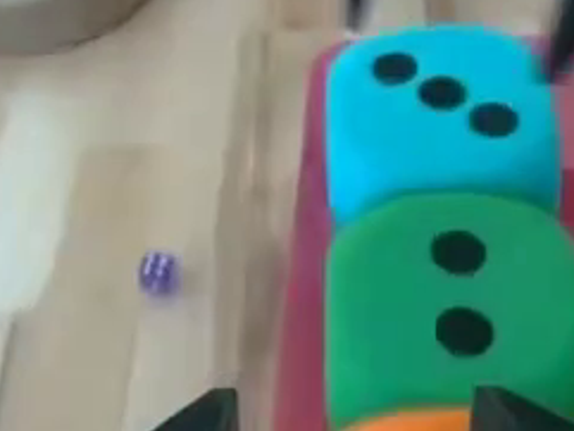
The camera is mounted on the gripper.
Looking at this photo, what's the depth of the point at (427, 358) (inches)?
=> 8
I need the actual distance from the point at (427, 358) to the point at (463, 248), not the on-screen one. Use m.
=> 0.04
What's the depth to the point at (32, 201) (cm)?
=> 37
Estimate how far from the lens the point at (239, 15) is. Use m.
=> 0.44
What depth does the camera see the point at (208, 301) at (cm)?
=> 33
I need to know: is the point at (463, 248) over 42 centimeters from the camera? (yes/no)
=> No
